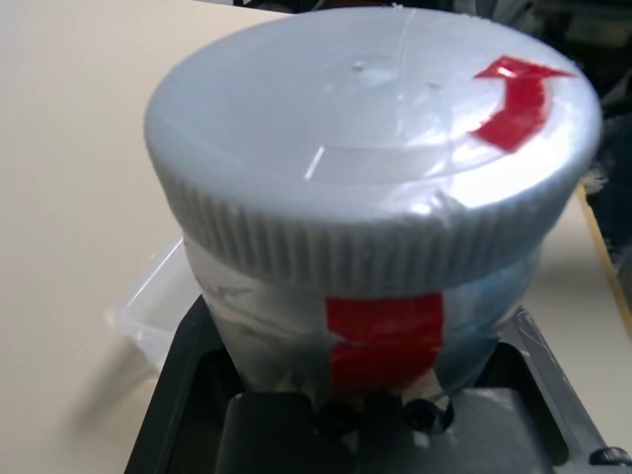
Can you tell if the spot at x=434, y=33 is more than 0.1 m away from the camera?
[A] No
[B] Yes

A

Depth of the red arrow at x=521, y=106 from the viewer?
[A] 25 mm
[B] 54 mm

B

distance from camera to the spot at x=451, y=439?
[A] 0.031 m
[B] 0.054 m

B

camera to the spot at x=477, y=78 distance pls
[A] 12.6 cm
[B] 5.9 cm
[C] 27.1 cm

B

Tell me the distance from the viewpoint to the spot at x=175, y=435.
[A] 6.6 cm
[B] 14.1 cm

A

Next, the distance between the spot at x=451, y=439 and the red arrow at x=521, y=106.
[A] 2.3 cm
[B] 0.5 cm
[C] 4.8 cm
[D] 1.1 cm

C

